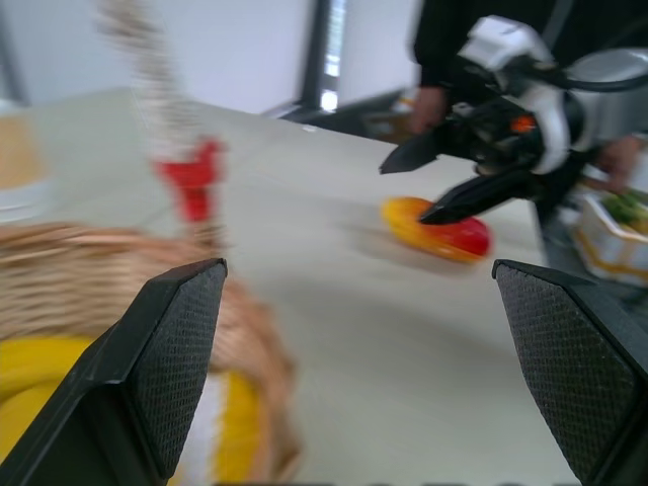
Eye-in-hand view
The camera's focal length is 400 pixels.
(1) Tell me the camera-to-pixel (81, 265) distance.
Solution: 19.2 centimeters
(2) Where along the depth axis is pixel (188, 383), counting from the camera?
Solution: 7.8 centimeters
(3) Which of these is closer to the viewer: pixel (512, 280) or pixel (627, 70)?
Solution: pixel (512, 280)
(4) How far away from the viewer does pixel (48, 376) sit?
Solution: 18.7 centimeters
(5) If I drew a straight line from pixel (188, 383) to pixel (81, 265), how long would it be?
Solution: 14.7 centimeters
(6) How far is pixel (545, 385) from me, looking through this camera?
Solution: 8.1 centimeters
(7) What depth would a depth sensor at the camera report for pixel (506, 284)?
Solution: 9.6 centimeters
